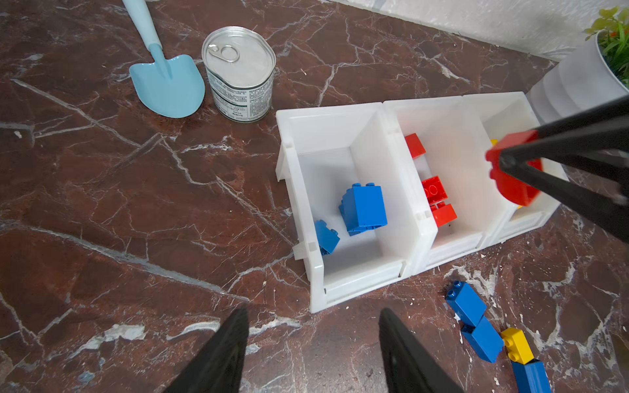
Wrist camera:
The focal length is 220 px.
Query: Should someone behind the camera, looking the same way, grab the yellow lego at (521, 355) with their right or left hand to avoid reaching across their body?
Result: right
Query: Suppose the image is cut in two down the middle and only the right piece is saved. Is the yellow lego at (521, 355) in the saved piece?
Result: yes
